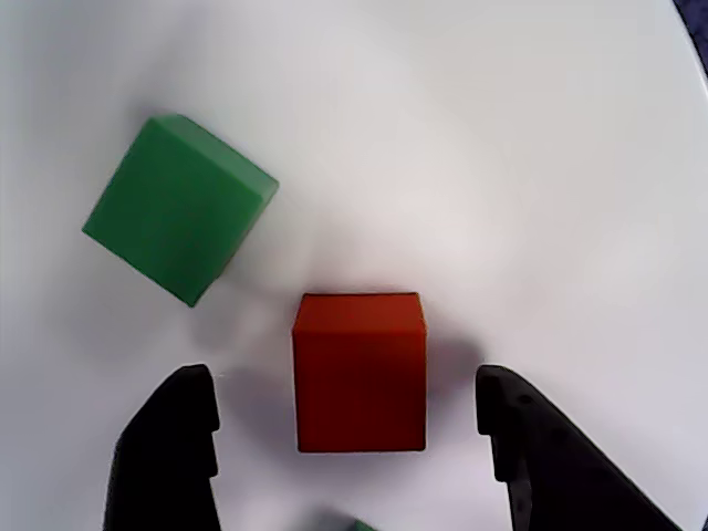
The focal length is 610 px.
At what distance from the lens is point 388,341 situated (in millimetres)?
89

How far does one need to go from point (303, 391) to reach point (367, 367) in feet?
0.034

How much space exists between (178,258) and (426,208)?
0.043m

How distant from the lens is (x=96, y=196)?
0.100m

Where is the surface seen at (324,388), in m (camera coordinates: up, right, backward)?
(-0.019, -0.011, -0.090)

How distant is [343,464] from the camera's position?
112 mm

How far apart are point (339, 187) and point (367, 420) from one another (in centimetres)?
4.0

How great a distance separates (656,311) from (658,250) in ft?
0.041

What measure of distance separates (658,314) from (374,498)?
6.8 cm

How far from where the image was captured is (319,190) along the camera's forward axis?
10.4 centimetres

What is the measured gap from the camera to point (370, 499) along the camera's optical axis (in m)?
0.113

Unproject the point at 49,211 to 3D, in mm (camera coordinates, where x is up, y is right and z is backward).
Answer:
(10, -68, -100)

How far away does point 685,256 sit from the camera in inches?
4.38

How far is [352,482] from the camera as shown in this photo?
0.368 feet

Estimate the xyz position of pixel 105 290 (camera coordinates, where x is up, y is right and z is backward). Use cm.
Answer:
(-0.5, -5.5, -10.3)

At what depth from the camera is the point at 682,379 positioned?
0.379 feet

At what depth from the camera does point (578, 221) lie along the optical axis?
0.355 feet
